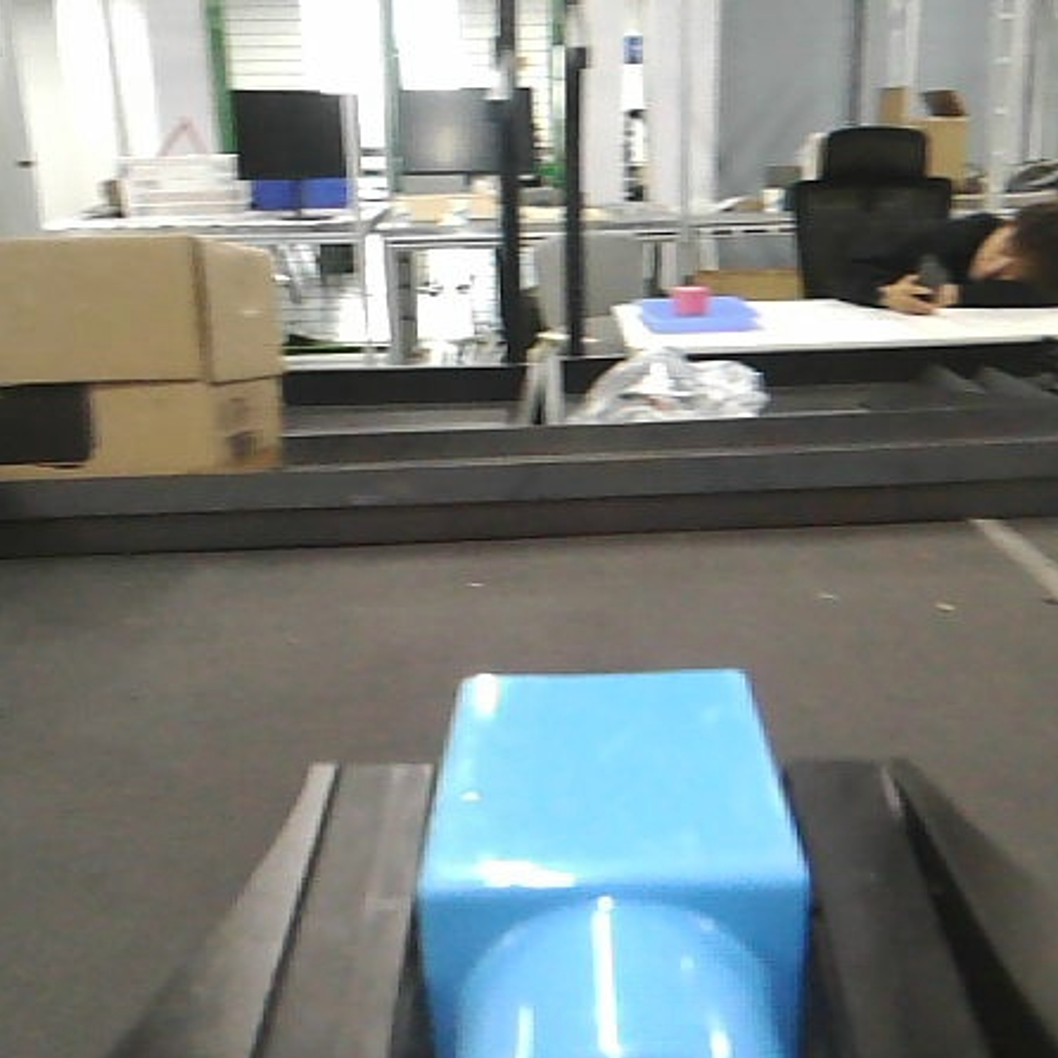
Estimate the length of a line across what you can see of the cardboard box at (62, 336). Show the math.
Physical span ≈ 21.2 cm
Opposite edges: (60, 238), (66, 473)
Span in the image = √((66 - 60)² + (473 - 238)²) = 235 px
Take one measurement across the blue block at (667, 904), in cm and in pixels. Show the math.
Physical span ≈ 2.8 cm
Opposite edges: (418, 904), (807, 904)
Span in the image = 807 - 418 = 389 px
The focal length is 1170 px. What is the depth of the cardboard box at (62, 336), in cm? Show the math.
Depth = focal length · physical span / span in the image = 1170 · 21.2 / 235 = 105.5 cm
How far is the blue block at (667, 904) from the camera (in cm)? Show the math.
Depth = focal length · physical span / span in the image = 1170 · 2.8 / 389 = 8.4 cm
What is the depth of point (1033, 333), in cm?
221.2
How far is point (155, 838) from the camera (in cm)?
66.5
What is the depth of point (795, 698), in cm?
80.1
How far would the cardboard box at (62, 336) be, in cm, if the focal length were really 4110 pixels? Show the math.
Depth = focal length · physical span / span in the image = 4110 · 21.2 / 235 = 370.8 cm
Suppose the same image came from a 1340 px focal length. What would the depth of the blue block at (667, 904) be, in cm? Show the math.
Depth = focal length · physical span / span in the image = 1340 · 2.8 / 389 = 9.6 cm
